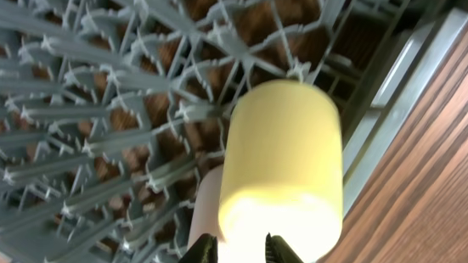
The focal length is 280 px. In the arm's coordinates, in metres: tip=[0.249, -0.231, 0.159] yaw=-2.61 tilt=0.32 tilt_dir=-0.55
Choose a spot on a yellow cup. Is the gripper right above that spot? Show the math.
Yellow cup: at (280, 200)
Where the gripper would land: (255, 201)
Error right in the image ≈ 0.013 m
Error up in the image ≈ 0.002 m
Image right, in the arm's axes = (cos(yaw), sin(yaw)) = (cos(-2.61), sin(-2.61)) = (-0.862, -0.507)
Image up, in the arm's axes = (-sin(yaw), cos(yaw)) = (0.507, -0.862)
Move = error right × image right + error up × image up = 0.013 × (-0.862, -0.507) + 0.002 × (0.507, -0.862) = (-0.010, -0.008) m
Goal = tip + move = (0.249, -0.231) + (-0.010, -0.008) = (0.239, -0.239) m
Length of the move = √((-0.010)² + (-0.008)²) = 0.013 m
Lined up (within 0.02 m)? 0.013 < 0.02, so yes
